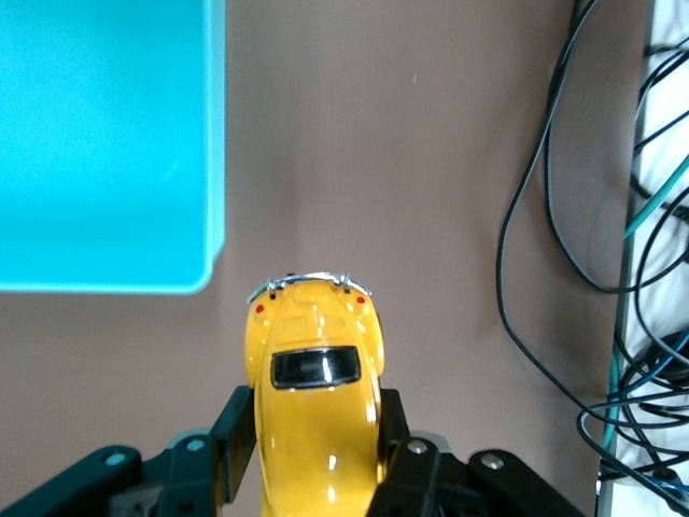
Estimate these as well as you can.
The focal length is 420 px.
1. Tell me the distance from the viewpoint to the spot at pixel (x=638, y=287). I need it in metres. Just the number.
0.375
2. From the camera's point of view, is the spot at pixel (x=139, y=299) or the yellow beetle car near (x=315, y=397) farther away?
spot at pixel (x=139, y=299)
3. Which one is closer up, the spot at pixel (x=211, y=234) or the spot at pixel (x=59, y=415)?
spot at pixel (x=211, y=234)
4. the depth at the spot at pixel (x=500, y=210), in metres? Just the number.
0.348
